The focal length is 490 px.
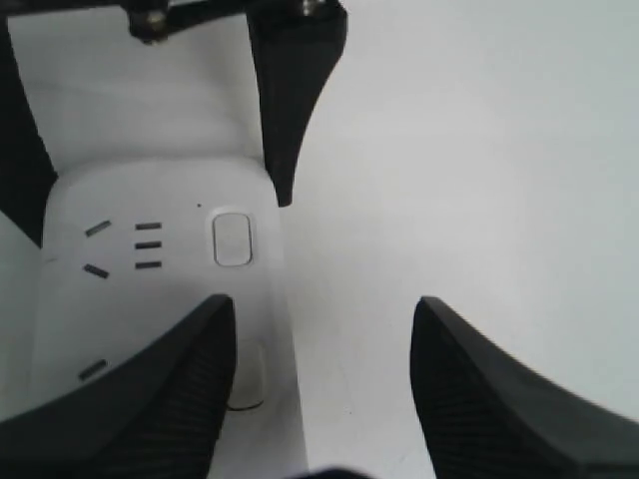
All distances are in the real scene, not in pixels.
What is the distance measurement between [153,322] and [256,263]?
0.03 meters

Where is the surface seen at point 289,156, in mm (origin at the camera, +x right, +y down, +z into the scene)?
(-10, -20, 159)

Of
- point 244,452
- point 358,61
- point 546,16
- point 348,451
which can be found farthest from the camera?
point 546,16

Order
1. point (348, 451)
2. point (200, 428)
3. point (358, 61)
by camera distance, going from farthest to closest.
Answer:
point (358, 61) > point (348, 451) > point (200, 428)

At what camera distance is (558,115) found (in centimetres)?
22.7

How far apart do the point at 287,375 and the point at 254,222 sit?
0.160ft

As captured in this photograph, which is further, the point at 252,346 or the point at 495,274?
the point at 495,274

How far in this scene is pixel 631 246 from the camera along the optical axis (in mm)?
208

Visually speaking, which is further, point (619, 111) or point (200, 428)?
point (619, 111)

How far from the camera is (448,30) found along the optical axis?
0.23 m

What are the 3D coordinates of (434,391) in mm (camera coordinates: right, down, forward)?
(24, 35, 101)

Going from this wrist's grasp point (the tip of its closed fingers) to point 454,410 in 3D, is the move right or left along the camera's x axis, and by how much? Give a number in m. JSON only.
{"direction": "right", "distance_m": 0.023}

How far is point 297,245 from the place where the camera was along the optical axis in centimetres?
18.4

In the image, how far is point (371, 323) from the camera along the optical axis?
0.18 metres

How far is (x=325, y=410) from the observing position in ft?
0.54

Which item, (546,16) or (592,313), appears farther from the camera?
(546,16)

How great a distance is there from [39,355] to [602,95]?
25.2 cm

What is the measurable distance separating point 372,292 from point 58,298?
4.04 inches

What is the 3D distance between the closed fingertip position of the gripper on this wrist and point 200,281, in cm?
4.9

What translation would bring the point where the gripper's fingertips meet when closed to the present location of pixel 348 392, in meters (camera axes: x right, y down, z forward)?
(0.009, 0.025, 0.048)

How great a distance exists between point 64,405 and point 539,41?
25.1 cm

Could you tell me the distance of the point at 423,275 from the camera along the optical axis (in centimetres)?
18.8

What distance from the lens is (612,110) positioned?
0.766 feet

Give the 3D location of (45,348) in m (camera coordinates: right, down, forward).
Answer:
(-0.075, 0.036, 0.136)

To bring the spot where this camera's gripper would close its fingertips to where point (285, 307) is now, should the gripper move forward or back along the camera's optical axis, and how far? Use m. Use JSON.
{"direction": "forward", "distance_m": 0.030}

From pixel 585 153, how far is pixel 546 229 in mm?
46

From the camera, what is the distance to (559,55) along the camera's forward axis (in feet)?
0.79
